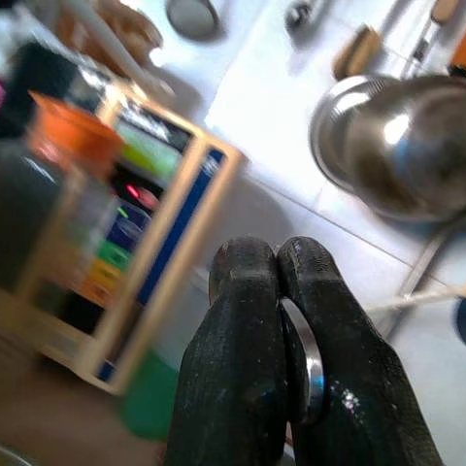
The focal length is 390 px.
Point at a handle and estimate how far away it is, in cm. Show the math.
Pixel: (308, 363)
Edge pixels: (299, 308), (310, 423)
Size in the image = √((310 - 299)² + (423 - 308)²) = 116 px
Actual size ≈ 1.9 cm
Depth = focal length × actual size / size in the image = 390 × 1.9 / 116 = 6.4 cm
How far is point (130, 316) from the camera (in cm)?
37.2
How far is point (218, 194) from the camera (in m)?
0.361
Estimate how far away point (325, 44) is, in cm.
52.7
